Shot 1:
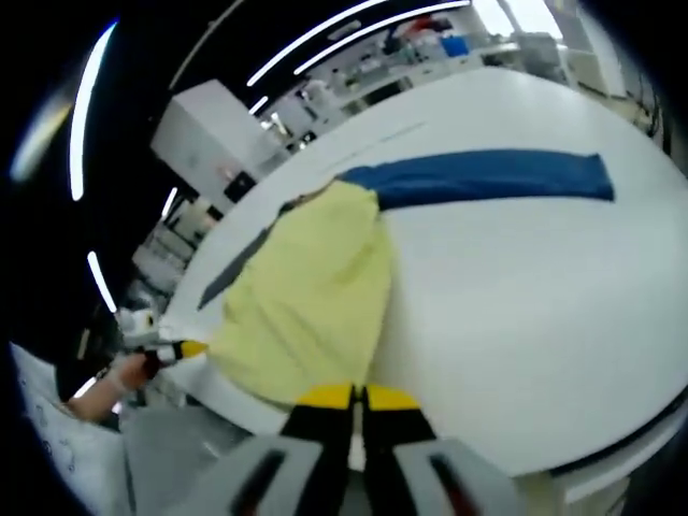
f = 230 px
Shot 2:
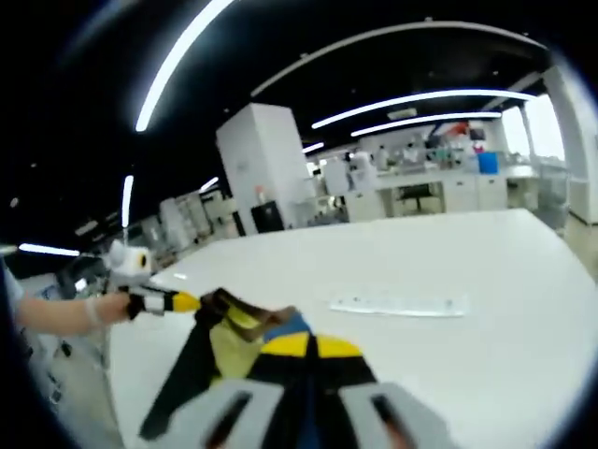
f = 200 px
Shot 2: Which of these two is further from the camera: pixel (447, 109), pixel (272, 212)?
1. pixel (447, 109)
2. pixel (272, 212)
1

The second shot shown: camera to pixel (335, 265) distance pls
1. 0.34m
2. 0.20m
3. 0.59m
3

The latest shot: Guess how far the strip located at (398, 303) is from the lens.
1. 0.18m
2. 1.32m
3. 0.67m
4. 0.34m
4

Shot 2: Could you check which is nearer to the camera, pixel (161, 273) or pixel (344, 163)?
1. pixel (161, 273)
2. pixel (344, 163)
1

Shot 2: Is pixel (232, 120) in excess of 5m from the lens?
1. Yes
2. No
2

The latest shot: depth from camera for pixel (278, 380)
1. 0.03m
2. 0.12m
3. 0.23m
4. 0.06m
4

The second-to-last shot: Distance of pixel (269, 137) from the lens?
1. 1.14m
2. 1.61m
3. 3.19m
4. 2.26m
4

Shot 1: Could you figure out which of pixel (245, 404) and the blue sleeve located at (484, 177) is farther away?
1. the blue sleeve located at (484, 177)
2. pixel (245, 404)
2

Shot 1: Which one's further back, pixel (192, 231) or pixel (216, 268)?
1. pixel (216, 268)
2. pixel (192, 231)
2

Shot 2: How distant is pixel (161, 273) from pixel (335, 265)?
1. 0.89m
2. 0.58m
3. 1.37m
3

